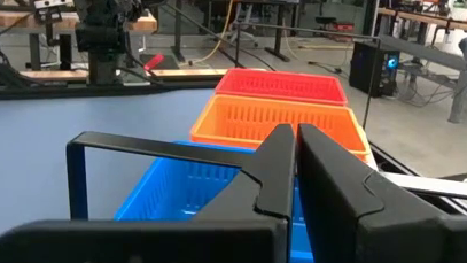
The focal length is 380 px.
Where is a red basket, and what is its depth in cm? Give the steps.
Position in the image: (250, 83)
Endpoints: (221, 79), (343, 92)
Span in the image = √((343 − 221)² + (92 − 79)²) = 123 px
True span ≈ 14.5 cm
Depth = focal length × true span / span in the image = 380 × 14.5 / 123 = 44.8 cm
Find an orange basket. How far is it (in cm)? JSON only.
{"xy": [238, 121], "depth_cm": 41.1}
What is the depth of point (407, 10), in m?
3.405
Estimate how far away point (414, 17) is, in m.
3.069
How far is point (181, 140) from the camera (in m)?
0.558
